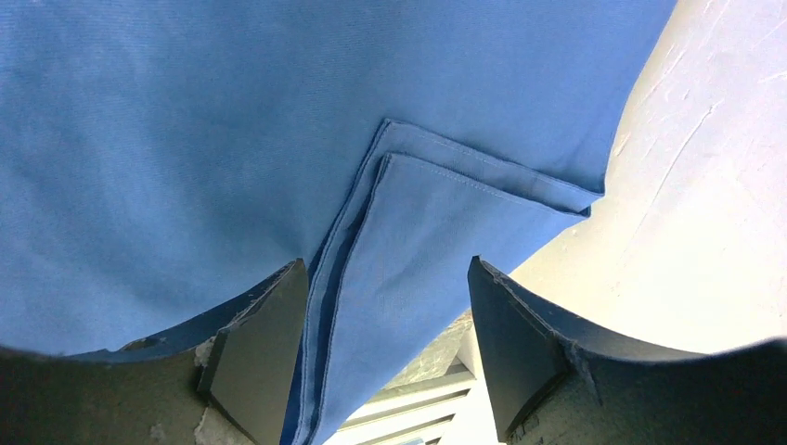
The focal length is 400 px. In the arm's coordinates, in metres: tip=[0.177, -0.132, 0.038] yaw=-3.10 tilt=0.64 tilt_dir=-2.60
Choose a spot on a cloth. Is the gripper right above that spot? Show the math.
Cloth: pixel (198, 169)
Spot straight below the gripper: (358, 239)
Gap right in the image ≈ -0.050 m
Gap up in the image ≈ 0.043 m
Image right, in the arm's axes = (cos(yaw), sin(yaw)) = (cos(-3.10), sin(-3.10)) = (-0.999, -0.042)
Image up, in the arm's axes = (-sin(yaw), cos(yaw)) = (0.042, -0.999)
Move = gap right × image right + gap up × image up = -0.050 × (-0.999, -0.042) + 0.043 × (0.042, -0.999) = (0.052, -0.041) m
Goal = tip + move = (0.177, -0.132) + (0.052, -0.041) = (0.229, -0.173) m
Distance to move = √(0.052² + (-0.041)²) = 0.066 m
Lined up (within 0.02 m)? 0.066 ≥ 0.02, so no
